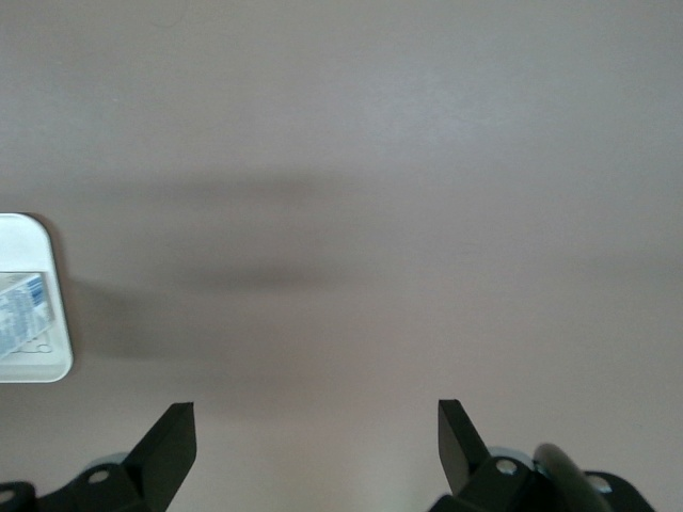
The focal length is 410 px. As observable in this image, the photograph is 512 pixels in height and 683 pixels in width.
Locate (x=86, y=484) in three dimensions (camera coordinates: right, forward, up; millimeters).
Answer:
(-63, 100, -56)

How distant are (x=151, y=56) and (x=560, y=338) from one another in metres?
0.573

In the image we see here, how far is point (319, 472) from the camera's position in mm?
570

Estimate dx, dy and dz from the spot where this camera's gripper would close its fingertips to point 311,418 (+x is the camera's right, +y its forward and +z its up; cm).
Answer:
(-3.3, 38.3, -15.4)

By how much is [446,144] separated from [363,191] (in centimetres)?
10.4

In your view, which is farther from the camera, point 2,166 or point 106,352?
point 106,352

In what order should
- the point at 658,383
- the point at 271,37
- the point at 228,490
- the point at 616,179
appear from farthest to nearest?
the point at 228,490, the point at 658,383, the point at 616,179, the point at 271,37

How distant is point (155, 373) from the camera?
1.755ft

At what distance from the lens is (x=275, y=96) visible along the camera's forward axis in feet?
1.450

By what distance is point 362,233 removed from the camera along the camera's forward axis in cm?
47.9

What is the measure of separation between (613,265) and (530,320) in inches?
4.47

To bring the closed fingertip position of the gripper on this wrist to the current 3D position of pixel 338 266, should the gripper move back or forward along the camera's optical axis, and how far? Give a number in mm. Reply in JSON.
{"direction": "forward", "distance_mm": 327}

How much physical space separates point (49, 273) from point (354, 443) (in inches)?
17.40

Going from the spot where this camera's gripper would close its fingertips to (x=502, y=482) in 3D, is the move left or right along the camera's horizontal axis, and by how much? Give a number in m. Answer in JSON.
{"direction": "right", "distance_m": 0.049}

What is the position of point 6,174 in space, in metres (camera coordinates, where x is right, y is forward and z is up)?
(-0.388, 0.471, 0.096)

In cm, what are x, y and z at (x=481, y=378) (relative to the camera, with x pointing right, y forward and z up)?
(17.5, 52.5, -15.4)

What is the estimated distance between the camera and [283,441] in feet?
1.828

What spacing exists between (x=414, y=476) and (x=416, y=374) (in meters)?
0.159

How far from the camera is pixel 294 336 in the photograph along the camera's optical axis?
51.6cm

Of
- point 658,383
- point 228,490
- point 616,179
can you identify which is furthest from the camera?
point 228,490

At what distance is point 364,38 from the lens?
0.425 meters

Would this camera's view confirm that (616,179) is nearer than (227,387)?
Yes

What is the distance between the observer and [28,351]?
1.729 feet

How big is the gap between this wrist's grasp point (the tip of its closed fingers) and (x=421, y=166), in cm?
34.8

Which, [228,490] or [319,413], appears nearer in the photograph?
[319,413]

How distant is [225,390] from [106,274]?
0.208 m

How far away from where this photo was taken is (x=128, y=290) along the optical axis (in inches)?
19.89
